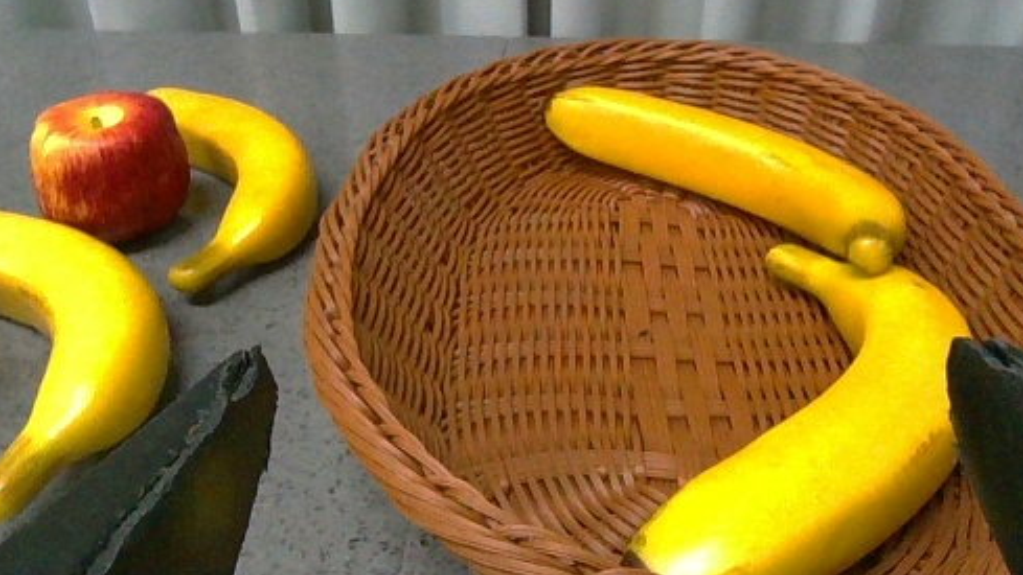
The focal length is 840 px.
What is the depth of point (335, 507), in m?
0.268
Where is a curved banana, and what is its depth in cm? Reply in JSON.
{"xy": [831, 446], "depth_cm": 23.3}
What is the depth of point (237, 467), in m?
0.088
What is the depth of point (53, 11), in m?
0.678
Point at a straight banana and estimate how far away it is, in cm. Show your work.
Location: (724, 166)
Edges: (559, 92), (904, 236)
Span in the image = sqrt((904 - 559)^2 + (236 - 92)^2) = 374 px
Real span: about 17.1 cm
Distance from the camera = focal length * real span / span in the image = 840 * 17.1 / 374 = 38.4 cm
